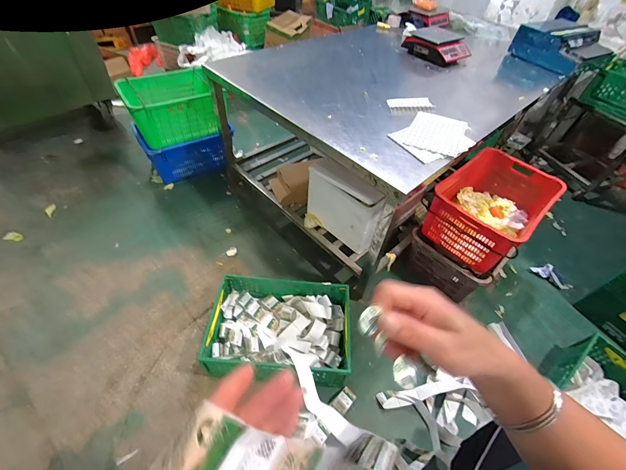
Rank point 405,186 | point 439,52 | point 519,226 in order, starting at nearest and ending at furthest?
point 405,186
point 519,226
point 439,52

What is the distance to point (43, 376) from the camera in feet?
3.98

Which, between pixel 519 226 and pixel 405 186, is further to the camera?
pixel 519 226

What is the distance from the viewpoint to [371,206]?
50.25 inches

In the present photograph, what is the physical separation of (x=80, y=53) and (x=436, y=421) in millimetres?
3028

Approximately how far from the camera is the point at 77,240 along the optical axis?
1.64 meters

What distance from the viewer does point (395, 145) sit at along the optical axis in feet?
3.67

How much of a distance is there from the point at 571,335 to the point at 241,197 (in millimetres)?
1988

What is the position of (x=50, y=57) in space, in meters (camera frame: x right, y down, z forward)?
(-1.707, -1.151, 1.916)

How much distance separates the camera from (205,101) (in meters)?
1.82

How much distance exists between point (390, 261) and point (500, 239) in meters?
0.51

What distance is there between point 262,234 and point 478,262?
113.3cm

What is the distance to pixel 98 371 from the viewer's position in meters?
1.25

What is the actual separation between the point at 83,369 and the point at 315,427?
1.00m

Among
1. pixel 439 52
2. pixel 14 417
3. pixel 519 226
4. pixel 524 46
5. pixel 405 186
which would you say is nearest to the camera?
pixel 405 186

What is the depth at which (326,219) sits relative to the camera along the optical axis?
155.2cm

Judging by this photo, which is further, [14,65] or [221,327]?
[14,65]

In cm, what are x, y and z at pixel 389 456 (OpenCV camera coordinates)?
(15.7, 45.4, 60.6)

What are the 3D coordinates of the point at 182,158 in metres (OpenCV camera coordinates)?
(-0.882, -0.518, 1.998)

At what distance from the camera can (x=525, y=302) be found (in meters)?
1.60

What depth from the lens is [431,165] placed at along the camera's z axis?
3.416ft

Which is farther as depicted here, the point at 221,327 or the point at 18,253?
the point at 18,253

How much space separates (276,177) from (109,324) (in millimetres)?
1140
